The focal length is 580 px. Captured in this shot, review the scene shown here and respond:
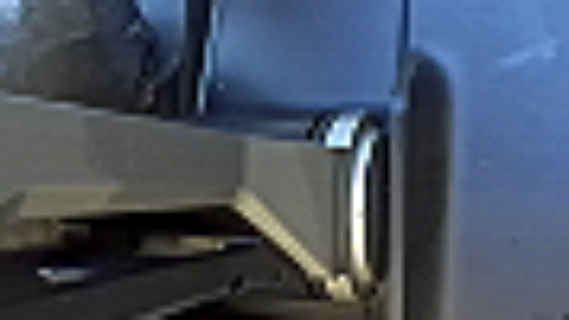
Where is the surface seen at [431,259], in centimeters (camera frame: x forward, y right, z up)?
(37.6, 9.8, -6.7)

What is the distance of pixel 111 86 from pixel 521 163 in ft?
0.879

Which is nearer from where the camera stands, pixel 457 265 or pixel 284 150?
pixel 284 150

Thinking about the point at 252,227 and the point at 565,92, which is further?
the point at 565,92

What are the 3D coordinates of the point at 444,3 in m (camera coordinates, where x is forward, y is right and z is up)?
(0.399, 0.112, 0.111)

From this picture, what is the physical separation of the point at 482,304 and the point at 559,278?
5.1 centimetres

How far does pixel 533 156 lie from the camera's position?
36.1 centimetres

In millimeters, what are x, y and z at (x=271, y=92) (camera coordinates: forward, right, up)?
(487, -9, 55)

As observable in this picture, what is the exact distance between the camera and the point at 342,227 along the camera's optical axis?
0.330 meters

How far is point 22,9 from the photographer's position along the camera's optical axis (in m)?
0.335

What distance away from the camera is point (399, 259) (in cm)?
36.2

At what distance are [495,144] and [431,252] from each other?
85mm

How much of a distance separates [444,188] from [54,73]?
24.6cm

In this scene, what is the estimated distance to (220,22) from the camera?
0.523 metres

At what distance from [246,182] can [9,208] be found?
0.115m

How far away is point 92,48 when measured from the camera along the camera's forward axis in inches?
14.49

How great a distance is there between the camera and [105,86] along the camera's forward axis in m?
0.383

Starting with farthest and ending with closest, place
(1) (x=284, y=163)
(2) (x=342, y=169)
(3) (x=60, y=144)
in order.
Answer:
(2) (x=342, y=169) > (1) (x=284, y=163) > (3) (x=60, y=144)

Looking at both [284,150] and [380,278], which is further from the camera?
[380,278]

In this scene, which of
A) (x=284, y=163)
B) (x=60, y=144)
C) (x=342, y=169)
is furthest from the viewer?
(x=342, y=169)

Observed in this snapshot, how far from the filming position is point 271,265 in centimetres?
30.1

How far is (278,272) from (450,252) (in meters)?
0.131

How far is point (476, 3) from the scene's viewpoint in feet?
1.277
